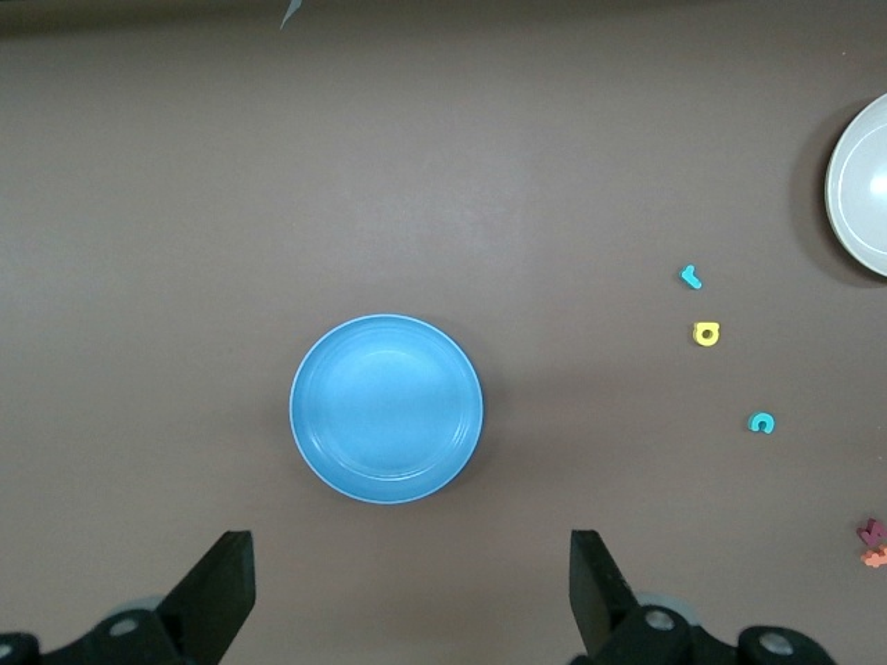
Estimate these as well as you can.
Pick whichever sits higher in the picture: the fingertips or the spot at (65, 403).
In the picture, the spot at (65, 403) appears higher than the fingertips.
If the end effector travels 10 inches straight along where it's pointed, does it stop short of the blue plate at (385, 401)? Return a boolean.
true
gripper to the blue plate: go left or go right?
Pretty sure it's left.
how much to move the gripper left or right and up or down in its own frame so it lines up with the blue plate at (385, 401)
Move 2.2 inches to the left and 1.6 inches down.
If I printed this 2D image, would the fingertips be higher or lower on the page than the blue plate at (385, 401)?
The fingertips are lower in the 2D image.
